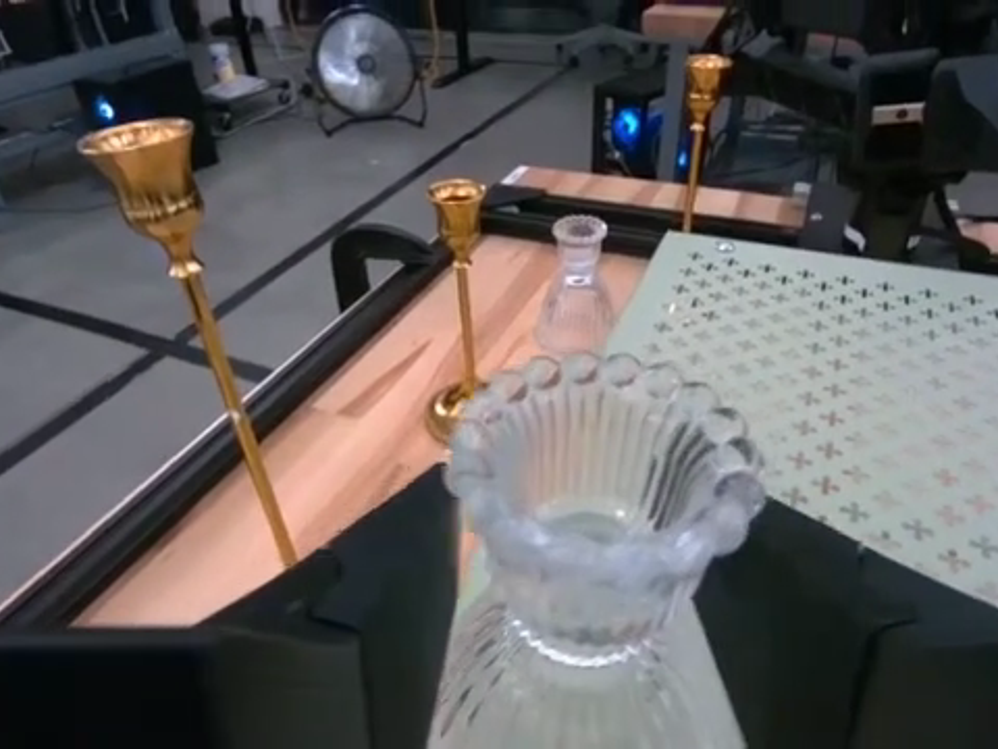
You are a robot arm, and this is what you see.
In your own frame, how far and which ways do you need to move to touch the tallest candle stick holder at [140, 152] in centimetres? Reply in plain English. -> Should be 12.3 centimetres left, 5.1 centimetres up and 11.7 centimetres forward.
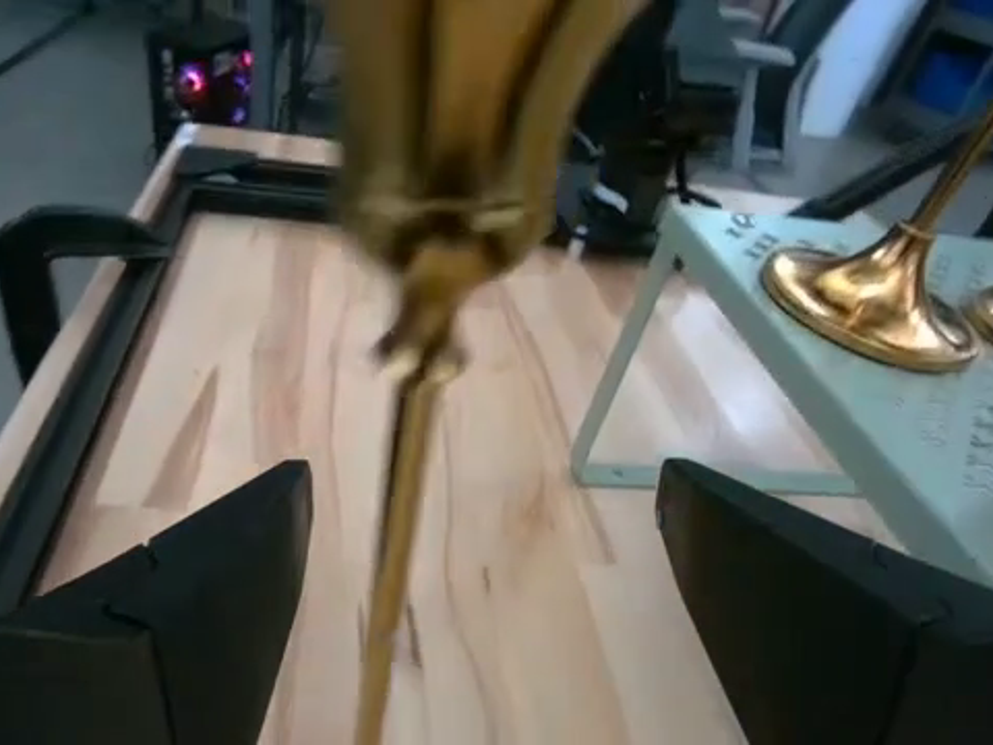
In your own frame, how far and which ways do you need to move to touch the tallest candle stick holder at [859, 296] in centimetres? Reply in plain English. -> Should be 12.2 centimetres right, 0.9 centimetres up and 10.4 centimetres forward.
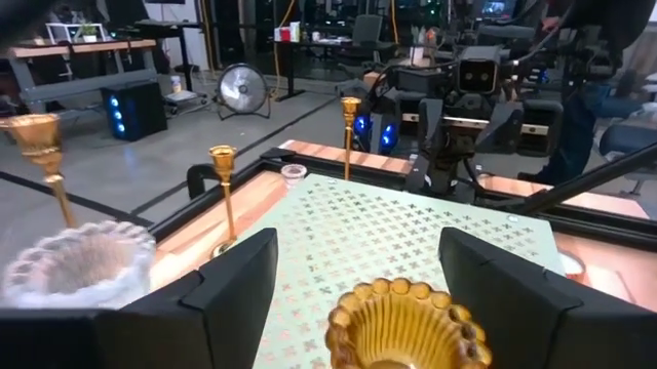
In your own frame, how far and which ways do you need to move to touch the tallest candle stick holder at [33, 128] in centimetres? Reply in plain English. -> Should be 21.8 centimetres left, 1.6 centimetres up and 13.2 centimetres forward.
